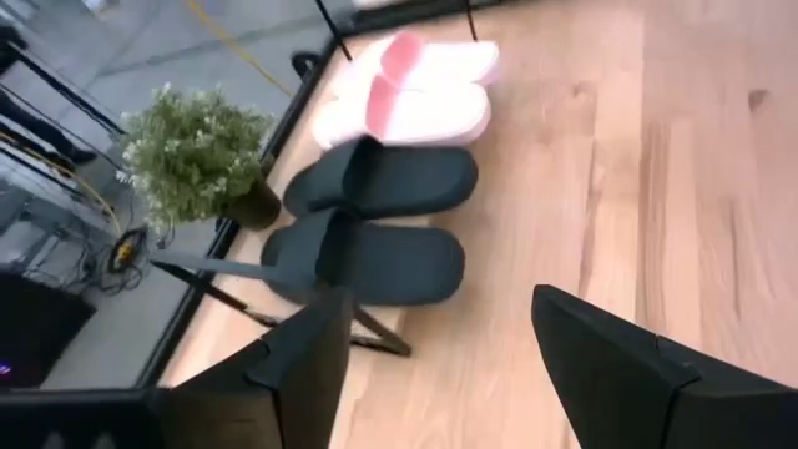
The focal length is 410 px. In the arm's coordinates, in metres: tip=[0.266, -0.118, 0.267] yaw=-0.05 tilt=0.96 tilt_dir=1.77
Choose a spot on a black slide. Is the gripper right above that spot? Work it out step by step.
Black slide: pixel (392, 181)
Going straight down, the gripper lands at: (531, 424)
Offset right in the picture ≈ -0.104 m
Offset up in the picture ≈ 0.241 m
Picture right, in the arm's axes = (cos(yaw), sin(yaw)) = (cos(-0.05), sin(-0.05)) = (0.999, -0.050)
Picture up, in the arm's axes = (-sin(yaw), cos(yaw)) = (0.050, 0.999)
Move = offset right × picture right + offset up × picture up = -0.104 × (0.999, -0.050) + 0.241 × (0.050, 0.999) = (-0.092, 0.246) m
New position = tip + move = (0.266, -0.118) + (-0.092, 0.246) = (0.174, 0.128) m
Length of the move = √((-0.092)² + 0.246²) = 0.263 m
Lined up (within 0.02 m)? 0.263 ≥ 0.02, so no
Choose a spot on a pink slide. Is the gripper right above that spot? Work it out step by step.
Pink slide: pixel (439, 117)
Going straight down, the gripper lands at: (531, 424)
Offset right in the picture ≈ -0.045 m
Offset up in the picture ≈ 0.315 m
Picture right, in the arm's axes = (cos(yaw), sin(yaw)) = (cos(-0.05), sin(-0.05)) = (0.999, -0.050)
Picture up, in the arm's axes = (-sin(yaw), cos(yaw)) = (0.050, 0.999)
Move = offset right × picture right + offset up × picture up = -0.045 × (0.999, -0.050) + 0.315 × (0.050, 0.999) = (-0.029, 0.317) m
New position = tip + move = (0.266, -0.118) + (-0.029, 0.317) = (0.237, 0.199) m
Length of the move = √((-0.029)² + 0.317²) = 0.318 m
Lined up (within 0.02 m)? 0.318 ≥ 0.02, so no
